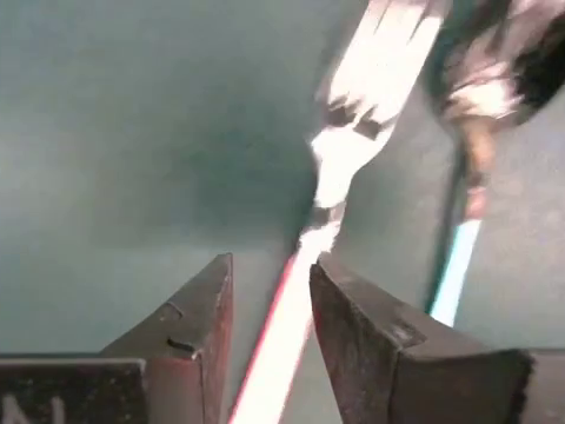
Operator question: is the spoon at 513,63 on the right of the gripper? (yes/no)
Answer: Yes
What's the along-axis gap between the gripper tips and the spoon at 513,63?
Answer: 1.8 in
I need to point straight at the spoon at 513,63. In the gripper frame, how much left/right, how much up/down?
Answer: Right by 3.2 in / up by 2.3 in
